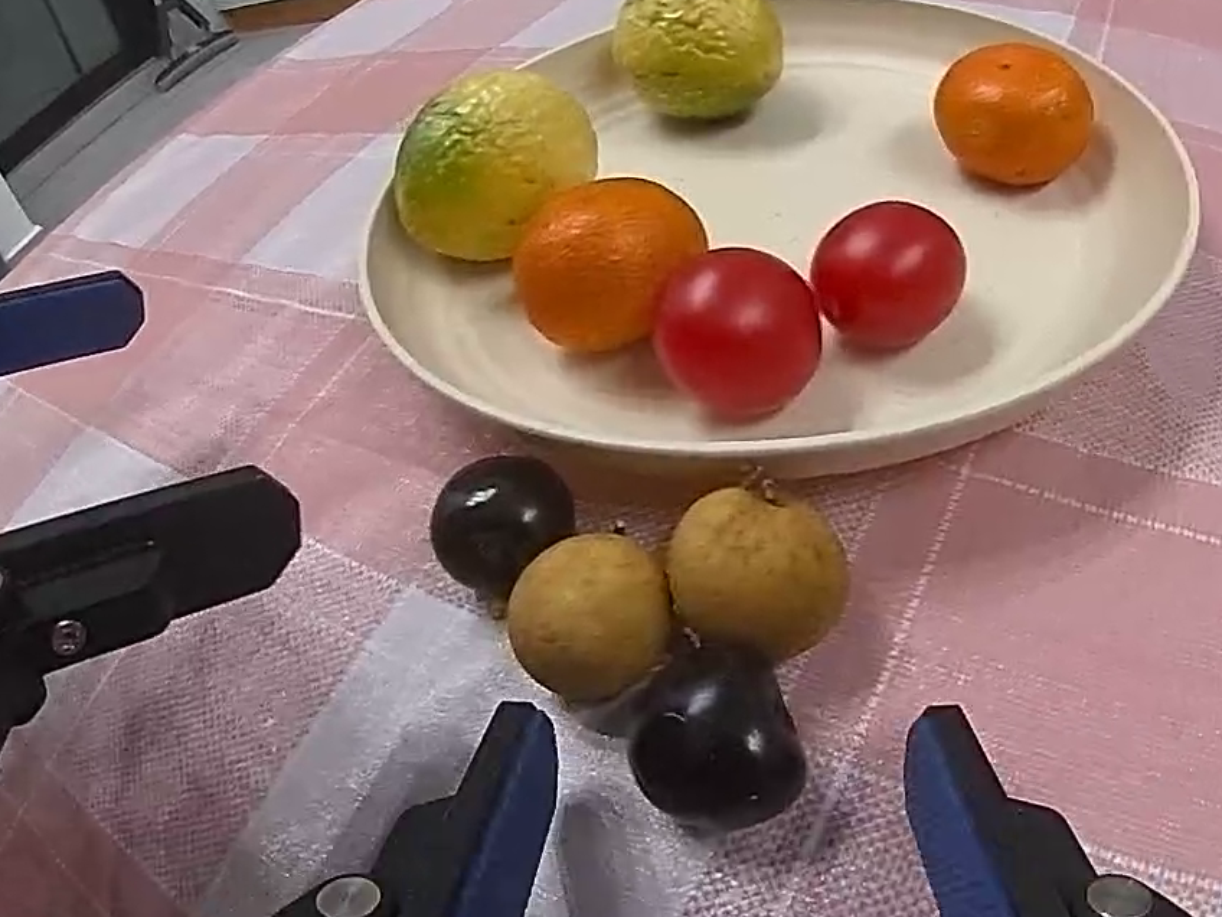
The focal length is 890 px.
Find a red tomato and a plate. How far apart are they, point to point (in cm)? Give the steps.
Red tomato: pixel (737, 320), depth ~ 15.1 cm
Plate: pixel (1072, 261), depth ~ 18.8 cm
Gap in the image plane ~ 8.2 cm
Depth gap = 18.8 - 15.1 = 3.7 cm
Distance = sqrt(gap in the image plane**2 + depth gap**2) = sqrt(8.2**2 + 3.7**2) = 9.0 cm
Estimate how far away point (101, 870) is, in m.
0.131
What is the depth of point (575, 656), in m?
0.129
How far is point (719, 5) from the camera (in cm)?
21.0
